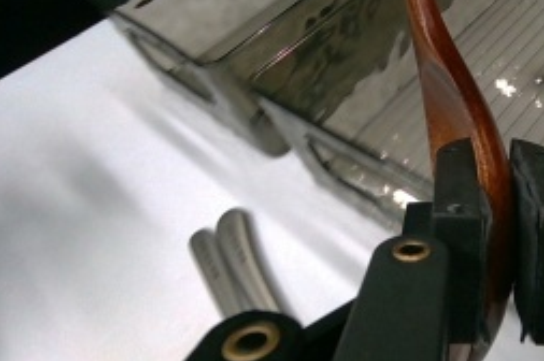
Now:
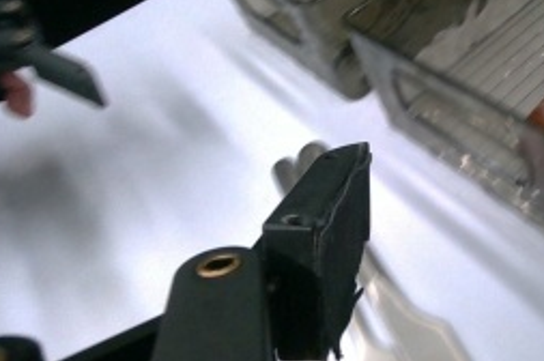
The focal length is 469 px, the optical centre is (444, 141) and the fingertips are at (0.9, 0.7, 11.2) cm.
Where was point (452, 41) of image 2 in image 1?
[376, 87]
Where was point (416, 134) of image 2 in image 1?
[341, 193]
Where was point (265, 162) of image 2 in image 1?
[182, 234]
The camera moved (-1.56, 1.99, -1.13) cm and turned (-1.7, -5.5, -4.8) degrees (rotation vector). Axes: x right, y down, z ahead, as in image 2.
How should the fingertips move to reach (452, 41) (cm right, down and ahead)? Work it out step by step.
In image 1: (376, 87)
Lens distortion: small
Without the rotation = (376, 87) rotated by (1.7, 5.5, 4.8) degrees = (427, 70)
Disparity in y = 70 - 41 = 29 px
Pixels from centre = 70 - 141 = -71 px
Depth = (focal length * move down - pixels from centre * move ahead) / disparity = (469 * 1.99 - (-71) * (-1.13)) / 29 = (933.31 - 80.23) / 29 = 853.08 / 29 = 29.4 cm
Right of the camera = (x - centre x) * depth / focal length = (452 - 444) * 29.4 / 469 = 0.5 cm
Down from the camera = (y - centre y) * depth / focal length = (41 - 141) * 29.4 / 469 = -6.3 cm
Offset = (right, down, depth) - fingertips = (0.5, -6.3, 29.4) - (0.9, 0.7, 11.2) = (-0.4, -7.0, 18.2) cm
Between the fingers? no
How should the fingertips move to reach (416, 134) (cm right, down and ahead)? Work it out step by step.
In image 1: (341, 193)
Lens distortion: small
Without the rotation = (341, 193) rotated by (1.7, 5.5, 4.8) degrees = (384, 171)
Disparity in y = 171 - 134 = 37 px
Pixels from centre = 171 - 141 = 30 px
Depth = (focal length * move down - pixels from centre * move ahead) / disparity = (469 * 1.99 - 30 * (-1.13)) / 37 = (933.31 - (-33.9)) / 37 = 967.21 / 37 = 26.1 cm
Right of the camera = (x - centre x) * depth / focal length = (416 - 444) * 26.1 / 469 = -1.6 cm
Down from the camera = (y - centre y) * depth / focal length = (134 - 141) * 26.1 / 469 = -0.4 cm
Offset = (right, down, depth) - fingertips = (-1.6, -0.4, 26.1) - (0.9, 0.7, 11.2) = (-2.5, -1.1, 14.9) cm
Between the fingers? no
